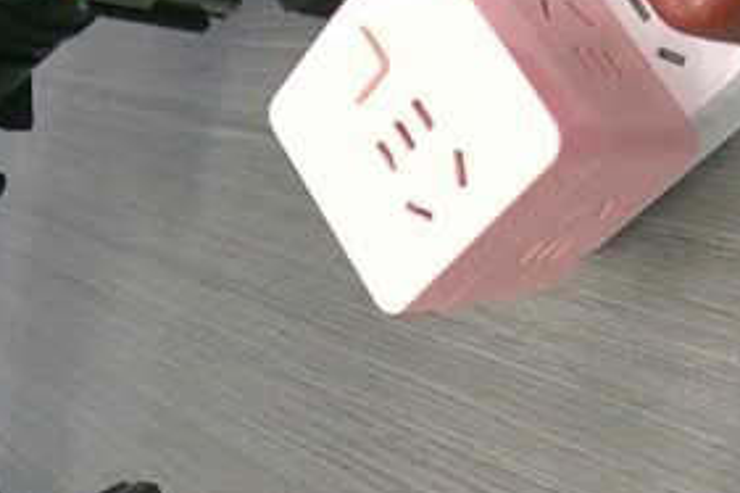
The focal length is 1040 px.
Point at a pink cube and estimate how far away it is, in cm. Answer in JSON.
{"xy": [477, 122], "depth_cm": 19.6}
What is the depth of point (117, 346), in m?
0.486
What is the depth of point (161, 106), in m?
0.458
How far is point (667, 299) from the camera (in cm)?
27.3
